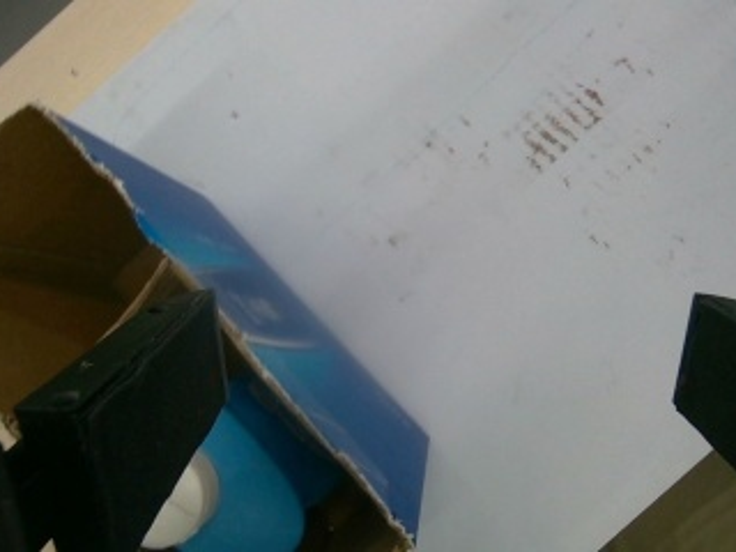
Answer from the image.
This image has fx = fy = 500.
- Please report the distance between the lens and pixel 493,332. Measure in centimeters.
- ~35.3 cm
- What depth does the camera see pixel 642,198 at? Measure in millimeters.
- ~346 mm
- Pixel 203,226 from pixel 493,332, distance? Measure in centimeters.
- ~20.6 cm
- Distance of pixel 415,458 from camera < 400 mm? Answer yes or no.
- yes
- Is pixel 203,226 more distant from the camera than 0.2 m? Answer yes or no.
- yes
